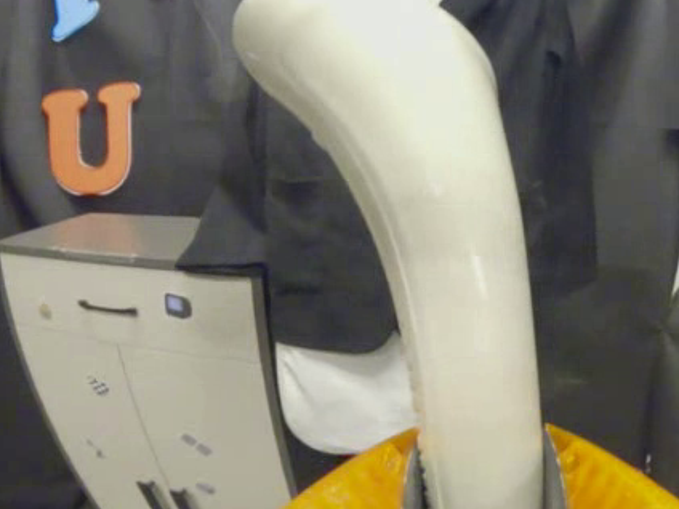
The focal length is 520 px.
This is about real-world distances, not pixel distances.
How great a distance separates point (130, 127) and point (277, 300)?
780mm

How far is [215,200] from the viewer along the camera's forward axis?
730 millimetres

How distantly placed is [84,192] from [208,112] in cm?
42.5

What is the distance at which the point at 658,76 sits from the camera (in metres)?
0.903

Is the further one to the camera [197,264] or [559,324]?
[559,324]

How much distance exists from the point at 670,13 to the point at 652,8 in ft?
0.233

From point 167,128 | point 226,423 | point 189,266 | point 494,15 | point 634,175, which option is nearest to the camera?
point 494,15

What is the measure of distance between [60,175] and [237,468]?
945 mm

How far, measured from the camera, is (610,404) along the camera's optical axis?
3.516 ft

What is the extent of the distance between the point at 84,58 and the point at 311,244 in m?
0.992

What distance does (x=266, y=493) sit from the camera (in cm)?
81.4

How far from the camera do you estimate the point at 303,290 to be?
2.139 ft

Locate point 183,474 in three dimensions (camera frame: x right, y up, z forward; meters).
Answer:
(-0.312, -0.446, 0.823)

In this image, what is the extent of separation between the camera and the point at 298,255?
64.5cm

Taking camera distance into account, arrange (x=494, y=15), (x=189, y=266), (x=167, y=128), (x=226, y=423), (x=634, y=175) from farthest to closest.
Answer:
1. (x=167, y=128)
2. (x=634, y=175)
3. (x=226, y=423)
4. (x=189, y=266)
5. (x=494, y=15)

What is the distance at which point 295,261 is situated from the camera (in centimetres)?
64.6

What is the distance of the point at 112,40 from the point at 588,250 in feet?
3.978

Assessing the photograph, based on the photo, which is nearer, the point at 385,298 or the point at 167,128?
the point at 385,298

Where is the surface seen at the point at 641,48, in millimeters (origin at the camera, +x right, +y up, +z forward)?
(649, 538, 924)

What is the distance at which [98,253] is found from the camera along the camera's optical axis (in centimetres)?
71.8

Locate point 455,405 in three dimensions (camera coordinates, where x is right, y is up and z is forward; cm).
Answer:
(2.4, -3.9, 10.9)

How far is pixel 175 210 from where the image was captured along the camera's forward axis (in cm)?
119.4

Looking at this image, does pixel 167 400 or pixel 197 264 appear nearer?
pixel 197 264
